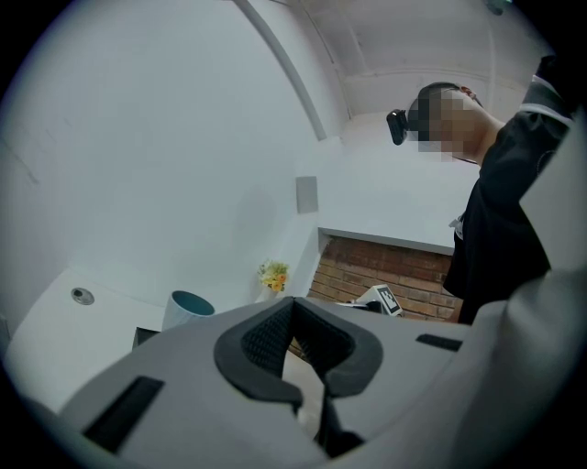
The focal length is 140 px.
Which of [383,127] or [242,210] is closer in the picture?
[242,210]

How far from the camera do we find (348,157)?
3.272 feet

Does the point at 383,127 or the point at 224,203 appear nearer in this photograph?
the point at 224,203

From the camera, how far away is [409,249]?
0.63 meters

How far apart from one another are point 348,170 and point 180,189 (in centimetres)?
100.0

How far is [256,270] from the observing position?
26.12 inches

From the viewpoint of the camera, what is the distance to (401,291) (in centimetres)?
56.7

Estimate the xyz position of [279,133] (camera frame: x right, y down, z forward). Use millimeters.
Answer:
(-74, -542, 647)

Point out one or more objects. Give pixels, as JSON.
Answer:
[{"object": "cup", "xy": [186, 309]}]

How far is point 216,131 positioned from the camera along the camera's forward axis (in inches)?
16.00

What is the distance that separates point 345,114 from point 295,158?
1.11m

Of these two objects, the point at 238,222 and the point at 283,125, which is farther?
the point at 283,125

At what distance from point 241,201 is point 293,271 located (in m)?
0.42

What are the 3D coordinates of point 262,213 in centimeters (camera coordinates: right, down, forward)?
(-14.6, -9.7, 65.7)

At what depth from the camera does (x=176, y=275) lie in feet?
1.24

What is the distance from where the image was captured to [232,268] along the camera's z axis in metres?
0.56

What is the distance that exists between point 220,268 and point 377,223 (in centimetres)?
76.7

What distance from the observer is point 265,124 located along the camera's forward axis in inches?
22.29
